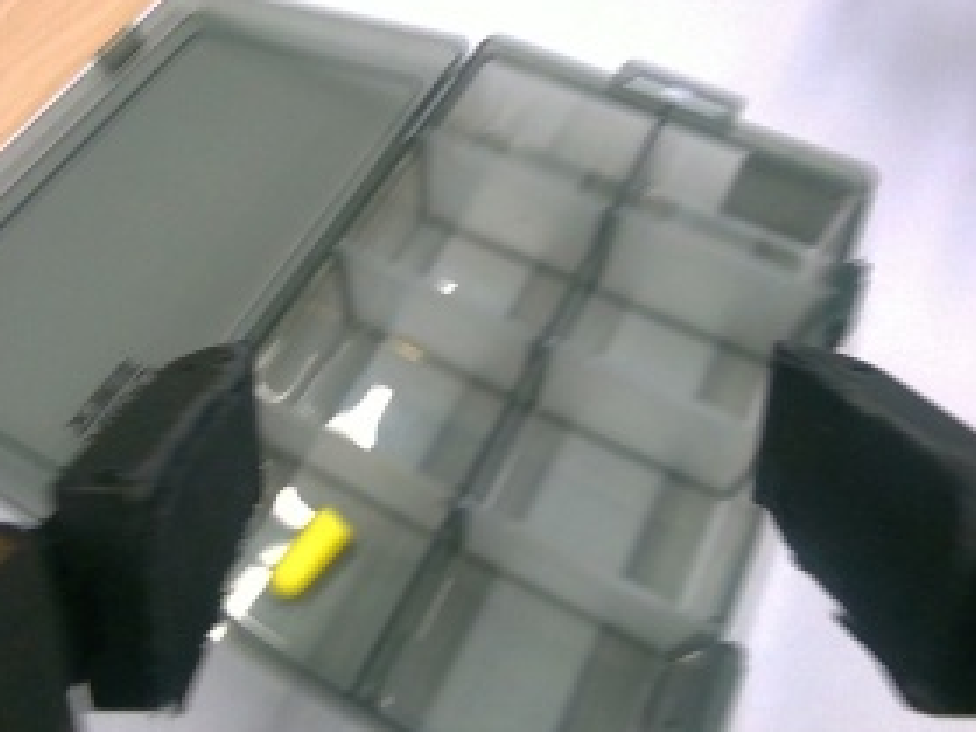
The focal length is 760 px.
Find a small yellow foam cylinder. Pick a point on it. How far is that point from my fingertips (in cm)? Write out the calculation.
Where the fingertips would meet: at (509, 394), depth ≈ 11.4 cm
Small yellow foam cylinder: at (323, 541), depth ≈ 20.1 cm
Forward = object depth - fingertip depth = 20.1 - 11.4 = 8.7 cm
Right of the fingertips ≈ -4.2 cm
Down from the fingertips ≈ 4.5 cm
Total distance = sqrt(forward^2 + right^2 + down^2) = sqrt(8.7^2 + (-4.2)^2 + 4.5^2) = 10.7 cm
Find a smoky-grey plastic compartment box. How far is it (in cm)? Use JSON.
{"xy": [512, 250], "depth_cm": 25.6}
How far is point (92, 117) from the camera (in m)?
0.28
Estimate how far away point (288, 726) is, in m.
0.19
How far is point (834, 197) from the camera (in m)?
0.23
